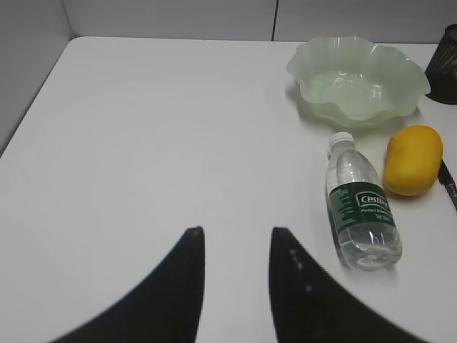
Operator: Going to the mango and then back again, does the gripper move rightward first, in the camera's view?
Robot: yes
Operator: Would at least one of these be false in the camera view: 'the mango is left of the gripper', 'the gripper is right of the mango'?
Robot: yes
Operator: If the robot was trying to centre the bottle at (368, 237), did its aim overshoot to the right?
Robot: no
